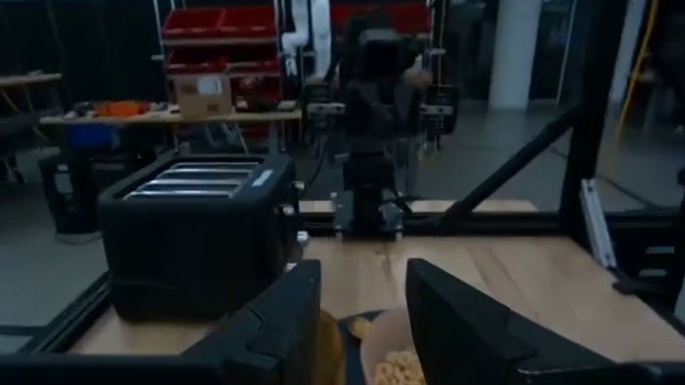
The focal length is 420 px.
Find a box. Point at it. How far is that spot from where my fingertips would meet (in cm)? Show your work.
Where the fingertips would meet: at (371, 281), depth ≈ 11.0 cm
Box: at (204, 90), depth ≈ 267.0 cm
Forward = object depth - fingertip depth = 267.0 - 11.0 = 256.0 cm
Right of the fingertips ≈ -84.4 cm
Down from the fingertips ≈ -78.7 cm
Distance = sqrt(forward^2 + right^2 + down^2) = sqrt(256.0^2 + (-84.4)^2 + (-78.7)^2) = 280.8 cm
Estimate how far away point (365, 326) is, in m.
0.49
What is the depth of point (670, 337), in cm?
48.7
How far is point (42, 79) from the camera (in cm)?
335.5
